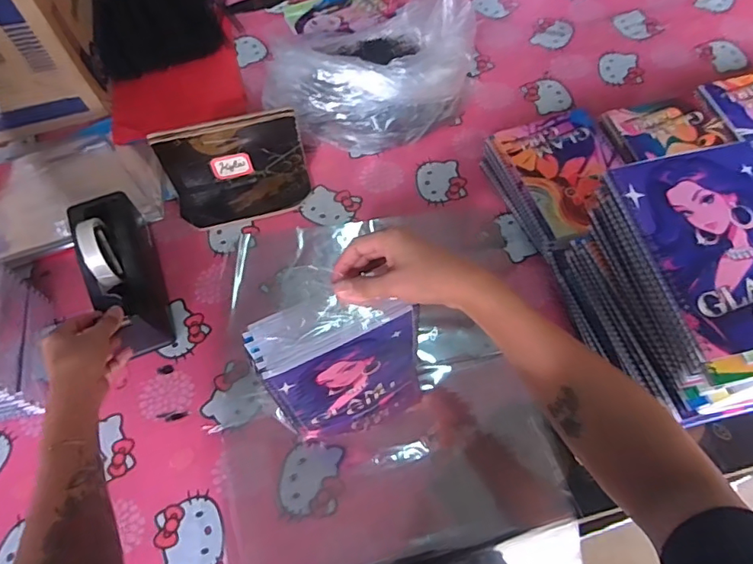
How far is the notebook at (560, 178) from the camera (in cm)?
72.2
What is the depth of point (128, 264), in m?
0.635
